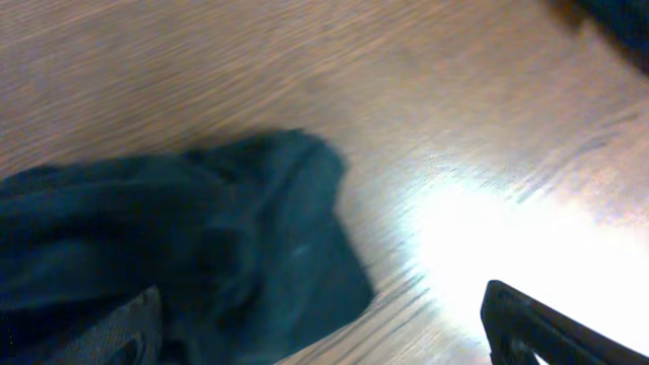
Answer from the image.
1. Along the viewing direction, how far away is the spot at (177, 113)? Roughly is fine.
I'd say 200 millimeters.
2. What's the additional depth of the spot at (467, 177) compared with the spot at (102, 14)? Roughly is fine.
About 60 millimeters further away.
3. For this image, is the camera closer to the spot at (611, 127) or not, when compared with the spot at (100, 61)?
No
